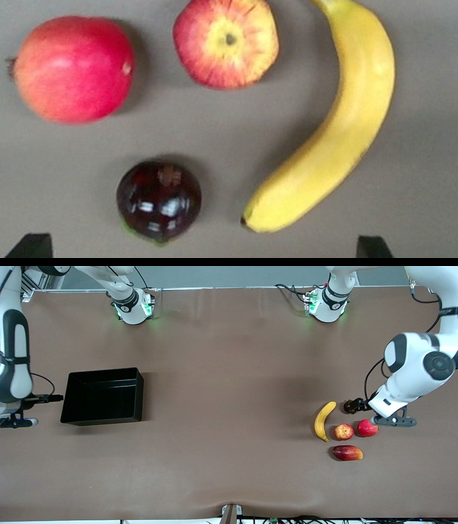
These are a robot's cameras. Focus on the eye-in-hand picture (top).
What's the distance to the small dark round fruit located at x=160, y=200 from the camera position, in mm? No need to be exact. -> The z-distance from the camera to the small dark round fruit located at x=160, y=200 is 358 mm.
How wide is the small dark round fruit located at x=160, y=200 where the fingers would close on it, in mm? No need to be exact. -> In reality, the small dark round fruit located at x=160, y=200 is 59 mm wide.
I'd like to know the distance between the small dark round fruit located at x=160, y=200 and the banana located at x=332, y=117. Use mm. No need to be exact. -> Measured point to point, the small dark round fruit located at x=160, y=200 and the banana located at x=332, y=117 are 135 mm apart.
